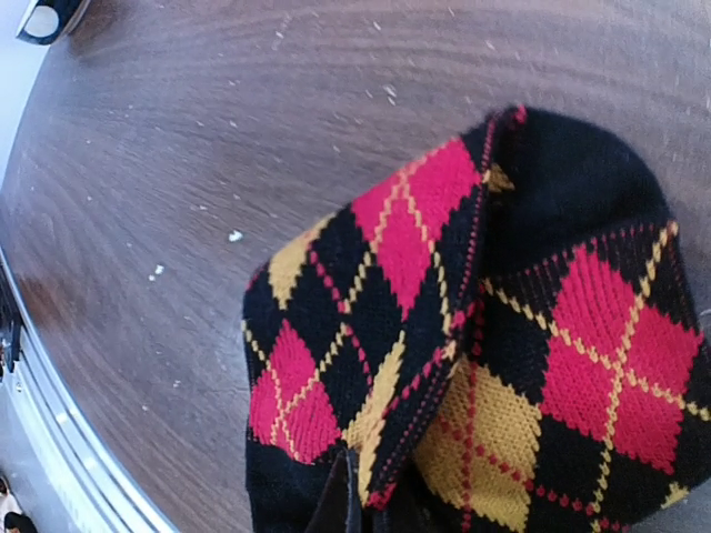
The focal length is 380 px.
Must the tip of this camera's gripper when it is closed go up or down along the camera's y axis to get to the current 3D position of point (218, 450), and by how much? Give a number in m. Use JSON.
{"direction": "down", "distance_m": 0.021}

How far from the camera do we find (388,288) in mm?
90

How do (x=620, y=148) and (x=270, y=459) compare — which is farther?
(x=270, y=459)

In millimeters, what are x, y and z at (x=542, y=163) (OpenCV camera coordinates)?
(45, -25, 84)

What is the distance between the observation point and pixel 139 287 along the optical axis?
0.161m

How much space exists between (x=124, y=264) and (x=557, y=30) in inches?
8.33

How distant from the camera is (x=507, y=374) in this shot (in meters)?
0.079

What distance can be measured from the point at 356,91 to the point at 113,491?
0.259 m

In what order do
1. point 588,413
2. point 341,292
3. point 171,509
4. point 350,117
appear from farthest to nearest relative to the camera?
point 171,509, point 350,117, point 341,292, point 588,413

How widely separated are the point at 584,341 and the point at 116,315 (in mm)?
205

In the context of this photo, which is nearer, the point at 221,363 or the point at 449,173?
the point at 449,173

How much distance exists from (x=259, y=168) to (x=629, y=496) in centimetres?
15.3

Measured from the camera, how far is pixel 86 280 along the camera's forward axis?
18.9 centimetres

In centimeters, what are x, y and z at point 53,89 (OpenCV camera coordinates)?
(-32.9, -18.7, 27.9)

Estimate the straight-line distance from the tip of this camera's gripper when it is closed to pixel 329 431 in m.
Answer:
0.014

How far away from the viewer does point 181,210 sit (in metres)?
0.150

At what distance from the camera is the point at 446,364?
0.244ft

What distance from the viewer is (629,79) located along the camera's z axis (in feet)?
0.267

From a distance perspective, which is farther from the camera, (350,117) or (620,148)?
(350,117)

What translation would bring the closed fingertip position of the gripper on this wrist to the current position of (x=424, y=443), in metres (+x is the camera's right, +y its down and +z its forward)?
(0.014, -0.012, -0.010)

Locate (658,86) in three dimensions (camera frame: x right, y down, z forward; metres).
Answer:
(0.087, -0.052, 0.077)

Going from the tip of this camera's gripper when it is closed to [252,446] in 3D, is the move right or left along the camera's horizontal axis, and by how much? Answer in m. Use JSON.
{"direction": "left", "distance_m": 0.038}

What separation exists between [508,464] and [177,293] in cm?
13.8

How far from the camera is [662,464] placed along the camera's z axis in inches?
2.28

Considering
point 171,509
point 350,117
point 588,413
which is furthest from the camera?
point 171,509

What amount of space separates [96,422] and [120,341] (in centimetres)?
7.1

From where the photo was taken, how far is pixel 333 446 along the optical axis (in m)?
0.094
